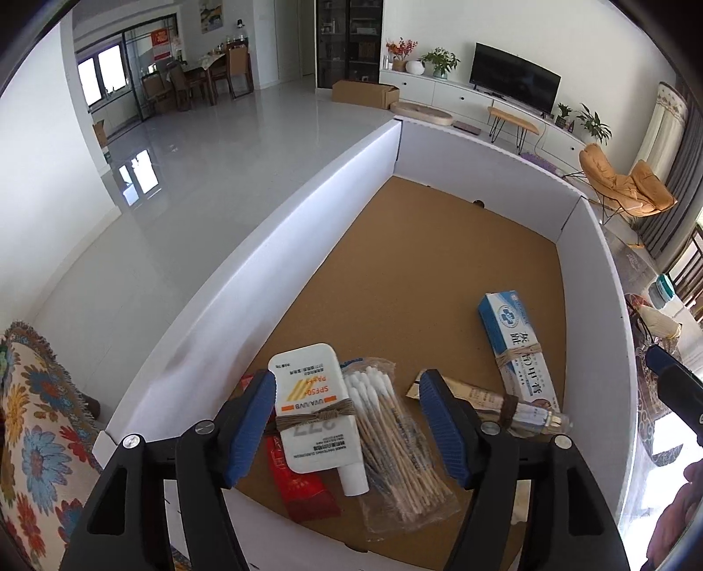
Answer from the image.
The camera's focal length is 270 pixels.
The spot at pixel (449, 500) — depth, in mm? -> 153 mm
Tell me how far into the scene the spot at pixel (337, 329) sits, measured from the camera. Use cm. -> 23.7 cm
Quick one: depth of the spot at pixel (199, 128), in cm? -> 218.9 cm
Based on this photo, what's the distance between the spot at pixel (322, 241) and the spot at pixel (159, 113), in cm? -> 521.6 cm
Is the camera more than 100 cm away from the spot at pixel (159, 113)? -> Yes
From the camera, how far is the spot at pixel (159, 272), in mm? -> 1084 mm
